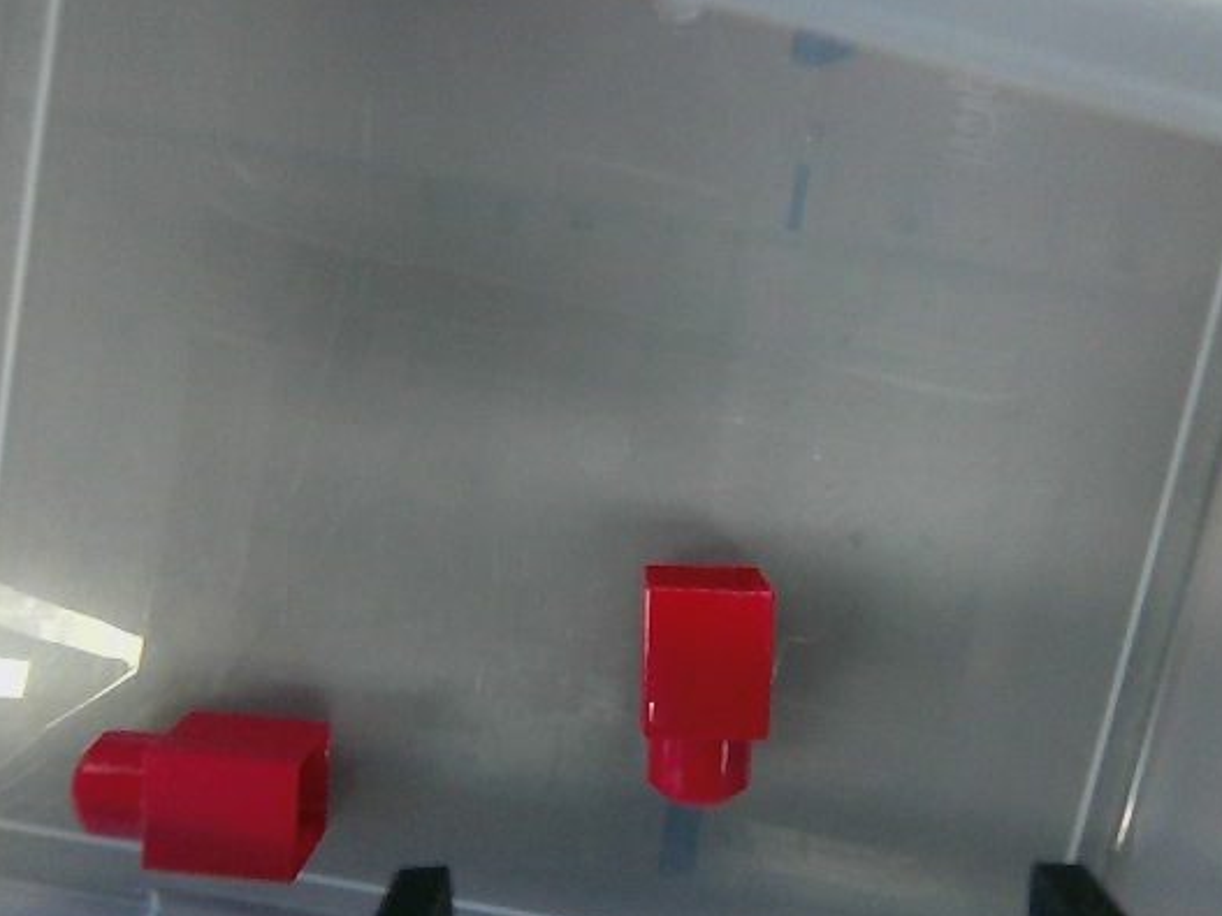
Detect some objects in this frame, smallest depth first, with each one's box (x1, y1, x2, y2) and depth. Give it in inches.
- red plastic block: [642, 566, 774, 807]; 10.5 in
- red plastic block: [72, 712, 329, 881]; 10.5 in

